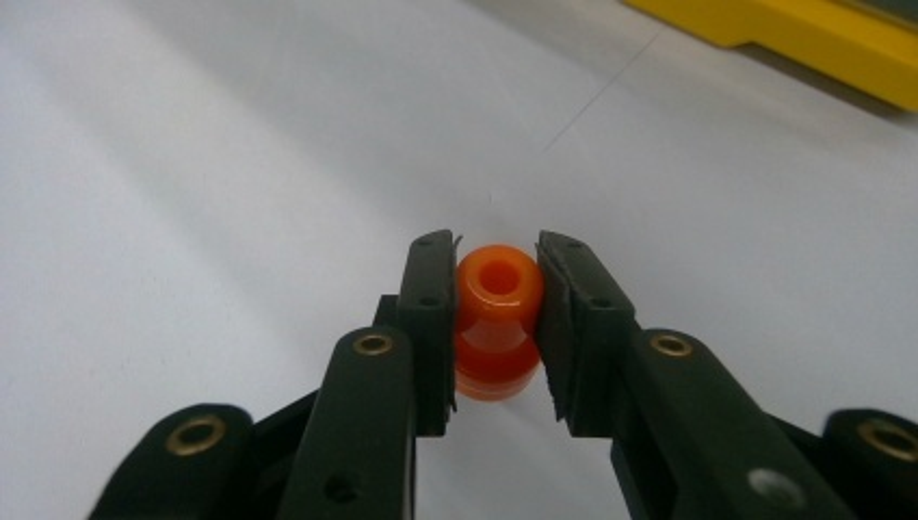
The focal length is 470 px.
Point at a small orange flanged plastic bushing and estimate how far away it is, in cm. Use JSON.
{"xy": [499, 276], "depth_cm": 10.1}
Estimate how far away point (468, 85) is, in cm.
18.8
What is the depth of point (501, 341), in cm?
9.9
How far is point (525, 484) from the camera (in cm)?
12.7
